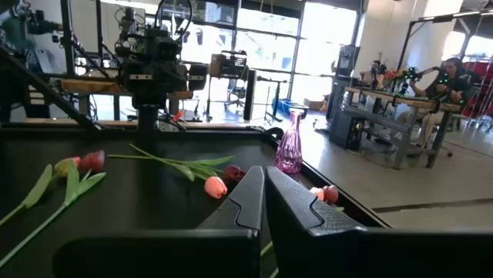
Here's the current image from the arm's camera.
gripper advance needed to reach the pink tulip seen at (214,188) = 28.8 cm.
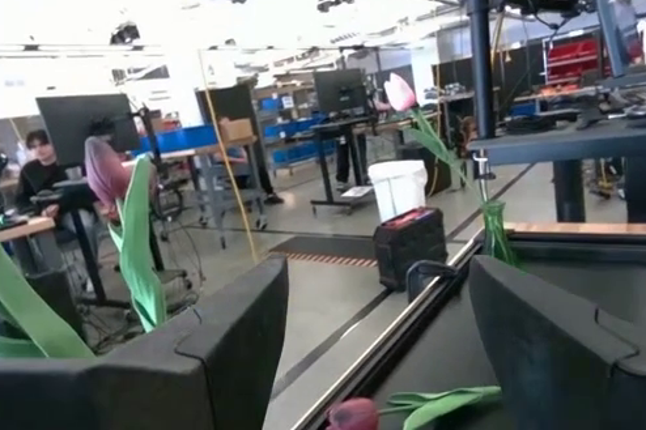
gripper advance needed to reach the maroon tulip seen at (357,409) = 19.2 cm.
